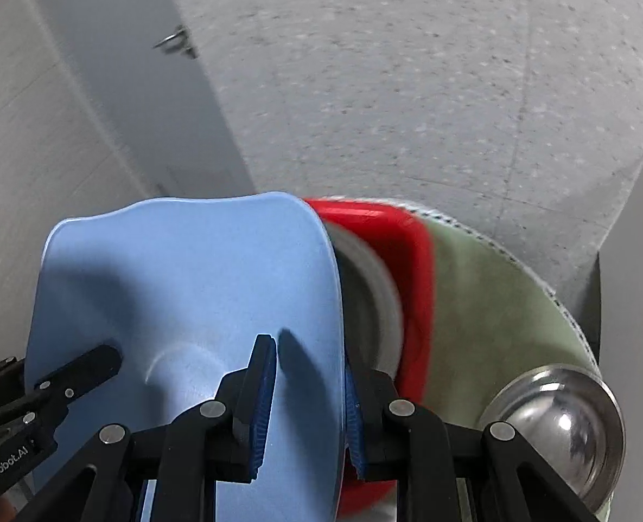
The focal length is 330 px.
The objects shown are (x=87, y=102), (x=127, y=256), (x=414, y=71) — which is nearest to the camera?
(x=127, y=256)

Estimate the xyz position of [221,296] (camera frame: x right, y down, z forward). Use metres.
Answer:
(-0.051, 0.018, 0.165)

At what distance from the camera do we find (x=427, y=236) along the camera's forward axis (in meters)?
0.225

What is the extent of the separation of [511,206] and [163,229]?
833 millimetres

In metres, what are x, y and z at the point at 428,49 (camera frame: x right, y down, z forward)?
(0.219, -0.421, 0.549)

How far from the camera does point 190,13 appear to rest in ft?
2.152

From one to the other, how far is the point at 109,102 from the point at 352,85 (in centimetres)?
126.5

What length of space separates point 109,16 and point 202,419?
4.618 feet

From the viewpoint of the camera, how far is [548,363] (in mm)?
220

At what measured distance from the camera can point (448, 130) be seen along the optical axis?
68.1 centimetres

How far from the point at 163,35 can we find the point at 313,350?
117.7 centimetres

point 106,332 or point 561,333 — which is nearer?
point 106,332

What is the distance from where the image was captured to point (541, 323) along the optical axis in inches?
9.46

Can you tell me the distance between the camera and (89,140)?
136.2cm

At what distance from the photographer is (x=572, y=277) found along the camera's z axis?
31.75 inches

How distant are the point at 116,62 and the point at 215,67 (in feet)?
2.104

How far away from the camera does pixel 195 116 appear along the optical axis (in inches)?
44.59

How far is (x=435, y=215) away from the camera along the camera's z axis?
1.063 ft

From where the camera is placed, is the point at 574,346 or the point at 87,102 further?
the point at 87,102

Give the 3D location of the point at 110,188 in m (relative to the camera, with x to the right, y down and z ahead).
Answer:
(-1.179, -0.414, 1.586)

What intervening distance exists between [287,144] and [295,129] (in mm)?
69

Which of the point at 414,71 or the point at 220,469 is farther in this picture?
the point at 414,71

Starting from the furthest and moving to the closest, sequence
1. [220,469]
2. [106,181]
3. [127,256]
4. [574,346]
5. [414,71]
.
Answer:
[106,181], [414,71], [574,346], [127,256], [220,469]
